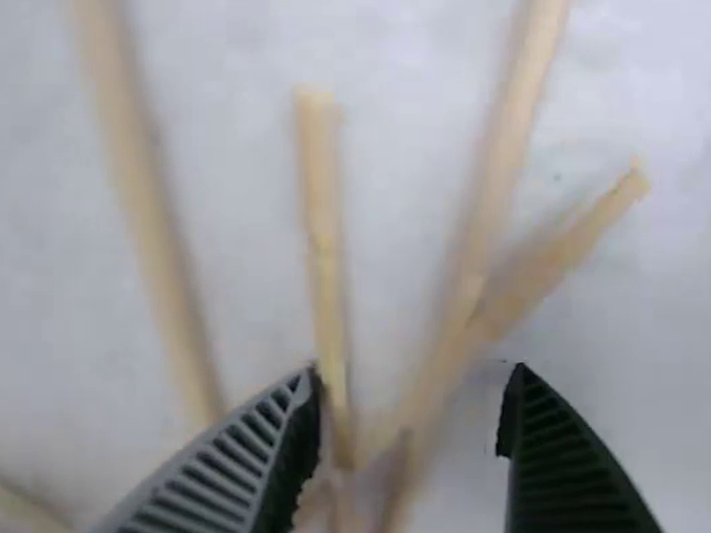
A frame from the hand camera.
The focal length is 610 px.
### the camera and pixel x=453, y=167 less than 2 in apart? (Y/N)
N

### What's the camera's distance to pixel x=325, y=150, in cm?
10.3 cm

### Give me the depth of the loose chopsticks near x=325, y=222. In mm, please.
111 mm

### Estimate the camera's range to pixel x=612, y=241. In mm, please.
122 mm

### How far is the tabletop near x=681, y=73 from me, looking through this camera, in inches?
4.2 in

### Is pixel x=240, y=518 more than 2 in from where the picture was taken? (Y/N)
Y

